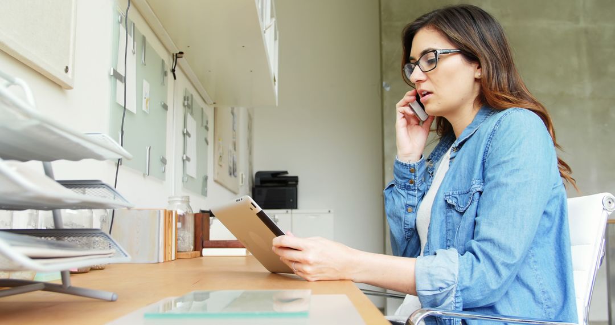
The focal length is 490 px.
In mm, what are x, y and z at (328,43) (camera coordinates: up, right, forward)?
(1393, 249, 5691)

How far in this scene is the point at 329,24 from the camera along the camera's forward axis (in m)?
5.71

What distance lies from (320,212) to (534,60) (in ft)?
8.15

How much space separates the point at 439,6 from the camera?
4535mm

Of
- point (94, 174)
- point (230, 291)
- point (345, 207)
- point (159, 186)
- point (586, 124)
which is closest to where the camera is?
point (230, 291)

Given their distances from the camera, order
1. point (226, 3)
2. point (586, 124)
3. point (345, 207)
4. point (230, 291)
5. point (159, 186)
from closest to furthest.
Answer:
point (230, 291) < point (226, 3) < point (159, 186) < point (586, 124) < point (345, 207)

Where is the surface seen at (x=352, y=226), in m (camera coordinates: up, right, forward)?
(-0.71, 0.50, 5.41)

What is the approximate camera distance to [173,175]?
2.15 meters

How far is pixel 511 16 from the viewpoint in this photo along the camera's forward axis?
4527 millimetres

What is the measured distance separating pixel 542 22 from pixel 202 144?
349 cm

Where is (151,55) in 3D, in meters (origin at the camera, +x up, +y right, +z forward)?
(0.40, -0.59, 1.84)

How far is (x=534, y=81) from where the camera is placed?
4430mm

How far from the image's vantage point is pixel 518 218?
96cm

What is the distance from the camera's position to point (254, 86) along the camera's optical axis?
260 centimetres

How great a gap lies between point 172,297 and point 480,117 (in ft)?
2.99

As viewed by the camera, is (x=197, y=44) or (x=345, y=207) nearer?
(x=197, y=44)

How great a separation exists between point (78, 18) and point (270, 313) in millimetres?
1048

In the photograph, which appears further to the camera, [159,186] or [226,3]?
[159,186]

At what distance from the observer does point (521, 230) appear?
96cm

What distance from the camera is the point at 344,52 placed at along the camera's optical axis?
18.6 feet

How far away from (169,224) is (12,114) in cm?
109

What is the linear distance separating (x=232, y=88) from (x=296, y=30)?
322 cm
